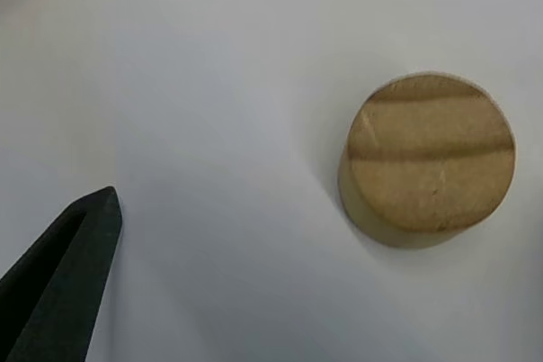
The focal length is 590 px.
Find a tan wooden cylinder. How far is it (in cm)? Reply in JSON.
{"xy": [429, 153], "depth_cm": 11.3}
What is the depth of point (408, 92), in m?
0.115
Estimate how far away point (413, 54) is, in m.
0.150
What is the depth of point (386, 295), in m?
0.139
